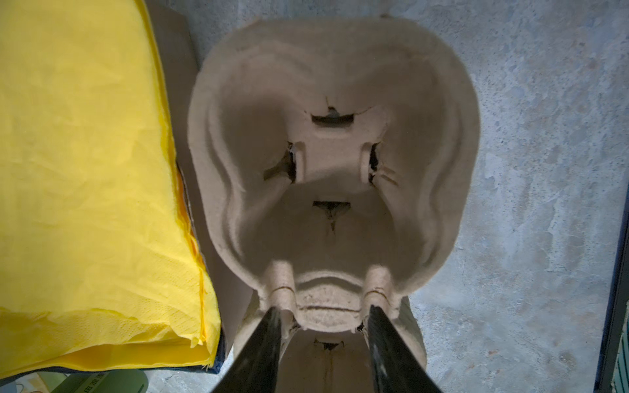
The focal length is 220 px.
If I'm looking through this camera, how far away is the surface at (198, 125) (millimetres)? ~73 mm
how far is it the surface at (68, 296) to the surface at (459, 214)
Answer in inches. ~9.6 in
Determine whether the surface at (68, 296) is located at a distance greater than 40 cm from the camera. No
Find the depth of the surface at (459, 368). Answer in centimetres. ~22.7 cm
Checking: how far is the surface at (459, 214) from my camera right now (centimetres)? ~7.5 cm
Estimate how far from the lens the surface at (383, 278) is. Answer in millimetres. ~90 mm
